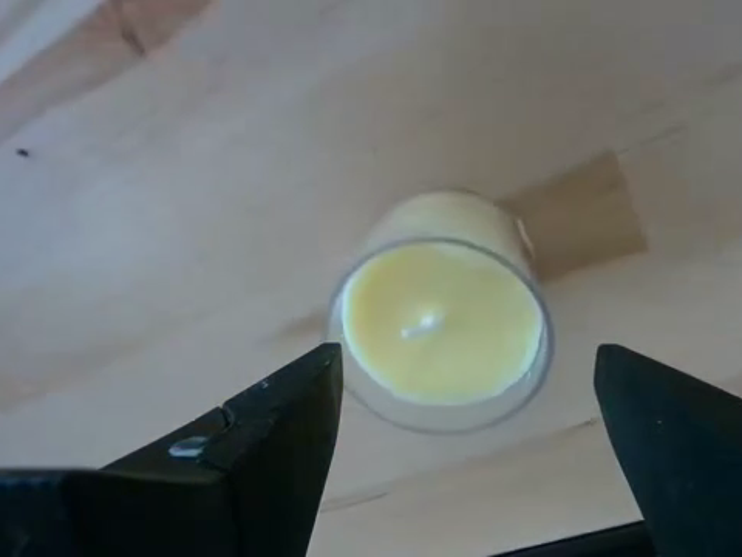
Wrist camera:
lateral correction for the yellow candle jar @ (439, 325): left: 0.006 m
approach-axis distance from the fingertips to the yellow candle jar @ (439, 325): 0.013 m
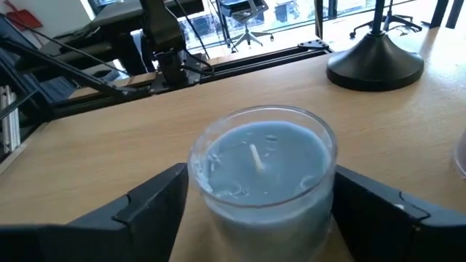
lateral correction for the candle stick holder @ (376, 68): right: 0.227 m
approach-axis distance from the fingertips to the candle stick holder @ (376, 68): 0.322 m
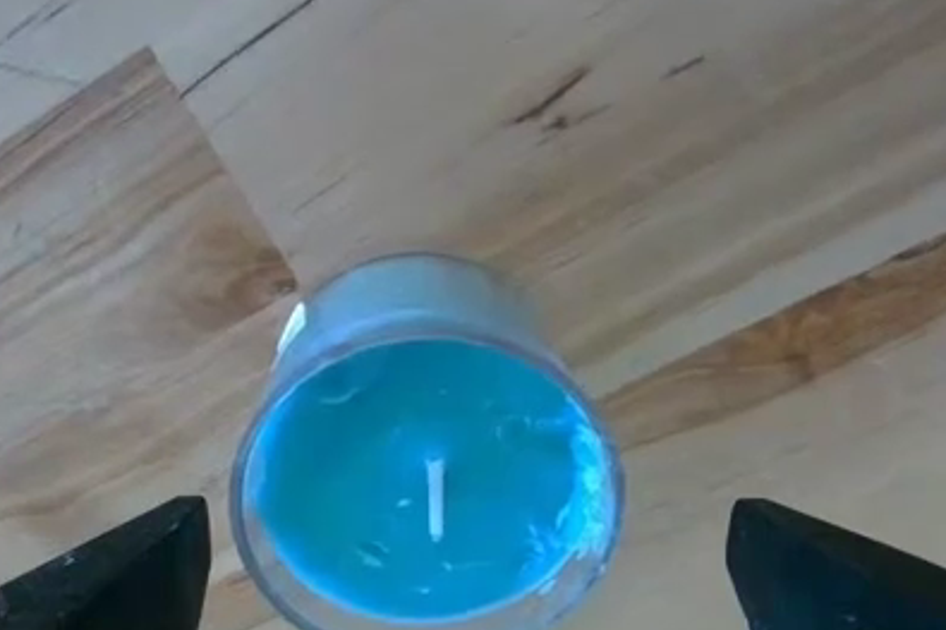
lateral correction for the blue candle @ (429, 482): left: 0.005 m
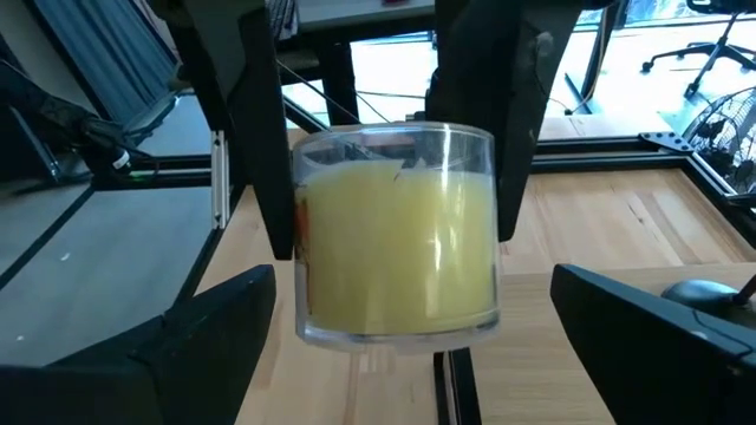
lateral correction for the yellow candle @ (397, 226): left: 0.008 m
